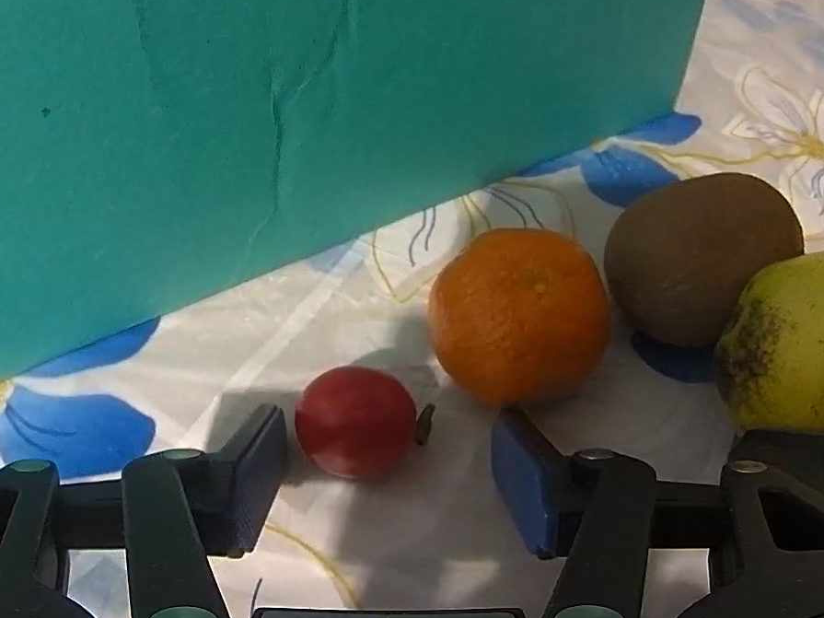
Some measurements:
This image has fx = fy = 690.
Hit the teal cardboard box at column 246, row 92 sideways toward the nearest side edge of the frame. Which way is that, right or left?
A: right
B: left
B
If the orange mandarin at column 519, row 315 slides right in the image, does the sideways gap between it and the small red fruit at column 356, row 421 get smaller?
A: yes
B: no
B
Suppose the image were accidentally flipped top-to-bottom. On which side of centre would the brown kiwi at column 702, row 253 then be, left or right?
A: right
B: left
A
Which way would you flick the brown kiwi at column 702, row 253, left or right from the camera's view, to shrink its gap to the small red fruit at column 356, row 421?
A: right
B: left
B
